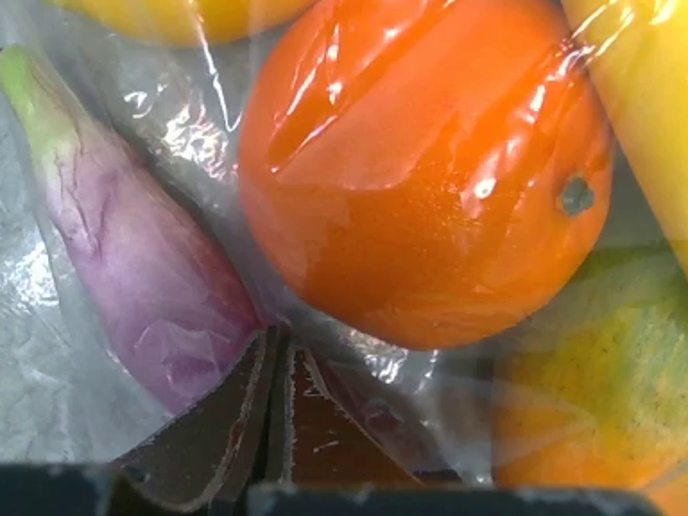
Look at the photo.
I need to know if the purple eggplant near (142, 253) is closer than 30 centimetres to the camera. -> yes
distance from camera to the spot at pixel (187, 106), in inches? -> 6.0 inches, roughly.
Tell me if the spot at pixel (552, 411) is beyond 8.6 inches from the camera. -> no
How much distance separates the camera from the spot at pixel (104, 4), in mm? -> About 140 millimetres.
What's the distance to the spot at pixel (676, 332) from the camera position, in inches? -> Estimated at 5.4 inches.
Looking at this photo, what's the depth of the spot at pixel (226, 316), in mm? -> The depth is 145 millimetres.
